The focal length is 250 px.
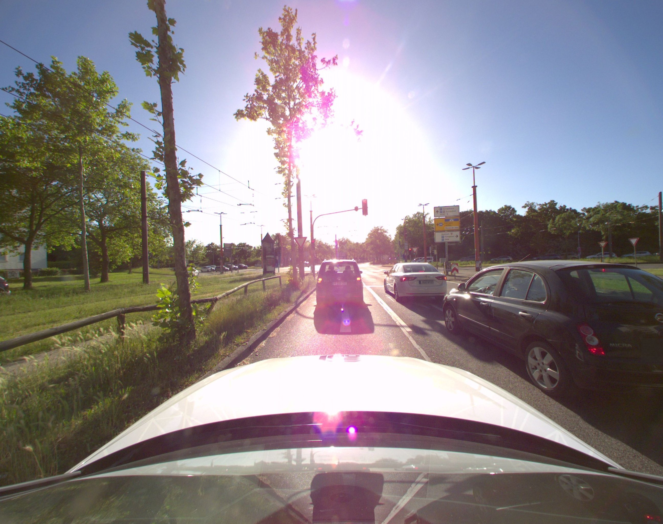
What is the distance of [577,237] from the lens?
57.2 meters

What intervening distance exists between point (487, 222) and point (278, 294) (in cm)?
6665

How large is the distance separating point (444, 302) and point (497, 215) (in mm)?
70184

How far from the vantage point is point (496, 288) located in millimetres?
3916

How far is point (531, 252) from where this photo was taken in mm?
60210

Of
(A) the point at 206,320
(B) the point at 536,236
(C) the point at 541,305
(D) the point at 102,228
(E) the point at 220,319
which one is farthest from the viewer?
(B) the point at 536,236

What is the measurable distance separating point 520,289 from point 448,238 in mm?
20490

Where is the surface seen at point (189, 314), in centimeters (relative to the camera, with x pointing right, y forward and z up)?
(-246, 416, -89)

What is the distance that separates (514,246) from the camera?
6271 cm

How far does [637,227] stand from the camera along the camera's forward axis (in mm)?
48892

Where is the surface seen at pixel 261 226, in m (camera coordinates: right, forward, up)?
(-22.06, 73.37, 10.01)

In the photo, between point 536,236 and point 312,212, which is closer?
point 312,212

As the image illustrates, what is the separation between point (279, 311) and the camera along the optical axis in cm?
688

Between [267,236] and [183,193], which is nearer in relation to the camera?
[183,193]

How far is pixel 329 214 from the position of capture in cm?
1844

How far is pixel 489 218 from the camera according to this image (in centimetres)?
6127

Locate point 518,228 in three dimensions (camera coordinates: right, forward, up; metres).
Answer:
(52.64, 71.73, 9.03)

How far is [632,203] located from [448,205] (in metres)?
57.5

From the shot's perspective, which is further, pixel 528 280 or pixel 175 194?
pixel 175 194

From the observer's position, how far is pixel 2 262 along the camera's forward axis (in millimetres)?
35210

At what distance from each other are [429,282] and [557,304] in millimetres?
5926

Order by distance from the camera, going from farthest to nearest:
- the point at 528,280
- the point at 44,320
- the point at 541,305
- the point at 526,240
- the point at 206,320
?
the point at 526,240, the point at 44,320, the point at 206,320, the point at 528,280, the point at 541,305

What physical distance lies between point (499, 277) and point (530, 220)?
75194 millimetres
